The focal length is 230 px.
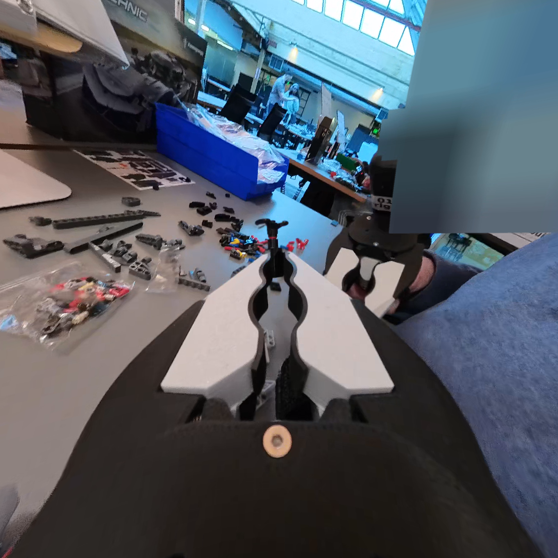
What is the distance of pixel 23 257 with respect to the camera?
21.9 centimetres

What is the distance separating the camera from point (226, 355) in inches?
2.84

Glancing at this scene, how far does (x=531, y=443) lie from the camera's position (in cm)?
14.1

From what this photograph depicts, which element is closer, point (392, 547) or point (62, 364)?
point (392, 547)

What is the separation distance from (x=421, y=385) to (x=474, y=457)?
1.7 centimetres

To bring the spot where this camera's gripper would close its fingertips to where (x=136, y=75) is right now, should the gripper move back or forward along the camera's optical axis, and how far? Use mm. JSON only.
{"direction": "forward", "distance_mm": 340}

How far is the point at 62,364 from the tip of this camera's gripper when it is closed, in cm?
17.3

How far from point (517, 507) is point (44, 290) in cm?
36.0

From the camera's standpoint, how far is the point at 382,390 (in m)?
0.063

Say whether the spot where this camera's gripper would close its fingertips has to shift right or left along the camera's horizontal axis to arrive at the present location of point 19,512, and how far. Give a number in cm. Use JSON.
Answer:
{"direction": "left", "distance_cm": 12.6}

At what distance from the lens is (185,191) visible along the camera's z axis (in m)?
0.473

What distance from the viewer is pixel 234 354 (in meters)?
0.072

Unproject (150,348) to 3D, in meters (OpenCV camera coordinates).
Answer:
(-0.041, 0.022, 0.075)

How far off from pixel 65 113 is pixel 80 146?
52 millimetres

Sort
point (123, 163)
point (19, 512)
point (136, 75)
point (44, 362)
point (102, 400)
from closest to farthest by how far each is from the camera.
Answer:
point (102, 400), point (19, 512), point (44, 362), point (123, 163), point (136, 75)

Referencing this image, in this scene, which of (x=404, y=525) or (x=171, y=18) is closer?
(x=404, y=525)

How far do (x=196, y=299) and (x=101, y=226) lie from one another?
6.34 inches

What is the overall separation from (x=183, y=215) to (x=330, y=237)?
36.2 cm

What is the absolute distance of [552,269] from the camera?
19.2 centimetres

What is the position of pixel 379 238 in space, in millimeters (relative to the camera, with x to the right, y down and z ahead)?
(110, -44, 257)

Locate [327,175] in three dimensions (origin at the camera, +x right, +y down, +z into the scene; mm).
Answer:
(356, -765, 1725)

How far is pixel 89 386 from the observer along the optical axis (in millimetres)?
163

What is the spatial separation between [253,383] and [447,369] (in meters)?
0.186

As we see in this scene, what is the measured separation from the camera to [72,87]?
406 millimetres

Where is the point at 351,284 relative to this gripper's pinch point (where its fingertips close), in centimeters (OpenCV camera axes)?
(8.3, 2.2, 11.6)

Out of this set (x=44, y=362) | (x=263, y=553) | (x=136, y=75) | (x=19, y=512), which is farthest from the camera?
(x=136, y=75)

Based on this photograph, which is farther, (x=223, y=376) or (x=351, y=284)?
(x=351, y=284)
